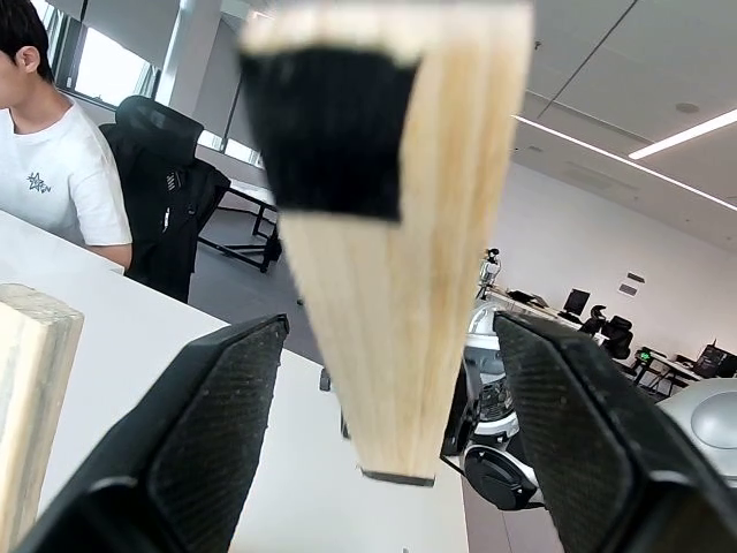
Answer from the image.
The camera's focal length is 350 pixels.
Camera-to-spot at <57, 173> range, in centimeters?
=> 83.4
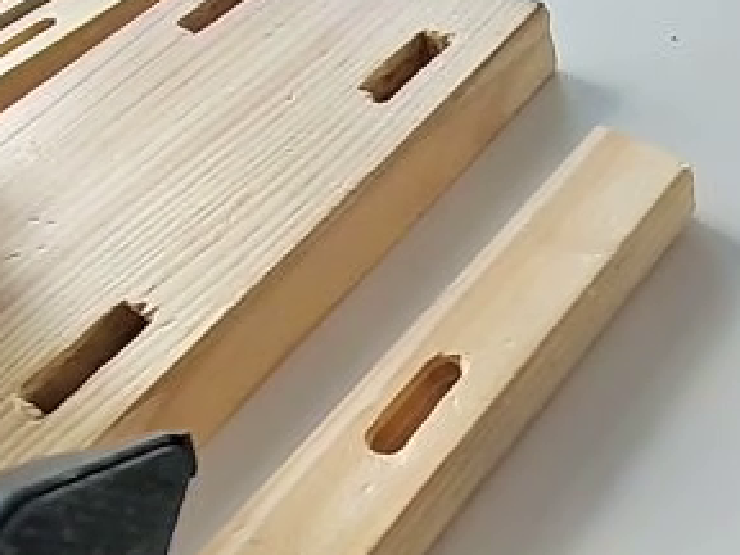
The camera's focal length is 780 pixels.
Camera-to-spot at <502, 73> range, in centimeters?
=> 25.9
